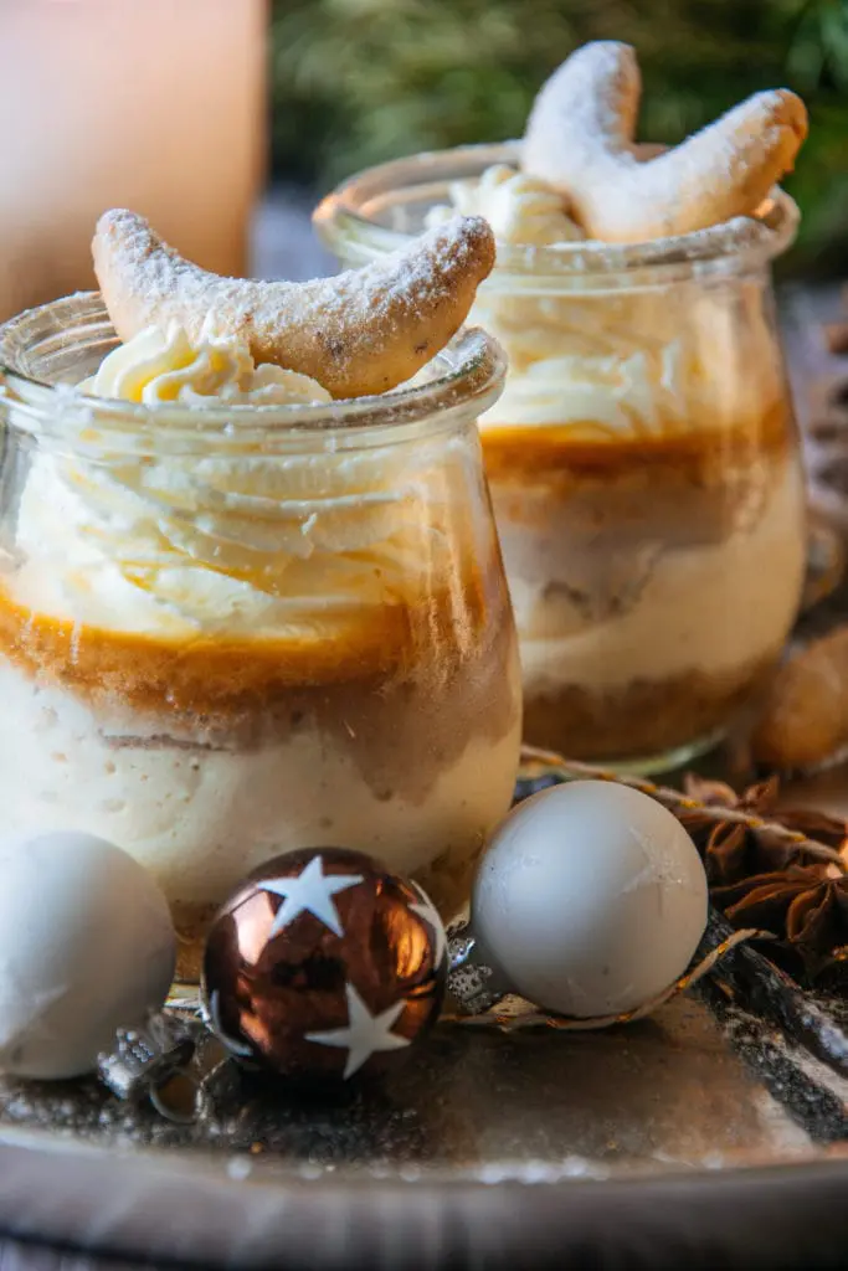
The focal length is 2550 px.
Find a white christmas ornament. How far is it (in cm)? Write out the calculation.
Pixel: (590, 899)
Endpoints: (512, 991), (667, 809)
Span in pixels = √((667 − 512)² + (991 − 809)²) = 239 px
Physical span ≈ 3.0 cm
Distance = focal length × physical span / span in pixels = 2550 × 3.0 / 239 = 32.0 cm
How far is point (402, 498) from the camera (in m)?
0.33
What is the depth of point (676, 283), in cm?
40.4
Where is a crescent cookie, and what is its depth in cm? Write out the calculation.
Pixel: (302, 317)
Endpoints: (103, 289), (466, 313)
Span in pixels = √((466 − 103)² + (313 − 289)²) = 364 px
Physical span ≈ 4.7 cm
Distance = focal length × physical span / span in pixels = 2550 × 4.7 / 364 = 32.9 cm
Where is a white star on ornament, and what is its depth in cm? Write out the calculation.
Pixel: (363, 1033)
Endpoints: (307, 1040), (405, 1006)
Span in pixels = √((405 − 307)² + (1040 − 1006)²) = 104 px
Physical span ≈ 1.2 cm
Distance = focal length × physical span / span in pixels = 2550 × 1.2 / 104 = 29.4 cm
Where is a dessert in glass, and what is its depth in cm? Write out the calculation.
Pixel: (626, 406)
Endpoints: (575, 55), (682, 761)
Span in pixels = √((682 − 575)² + (761 − 55)²) = 714 px
Physical span ≈ 11.5 cm
Distance = focal length × physical span / span in pixels = 2550 × 11.5 / 714 = 41.1 cm
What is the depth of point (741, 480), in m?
0.41
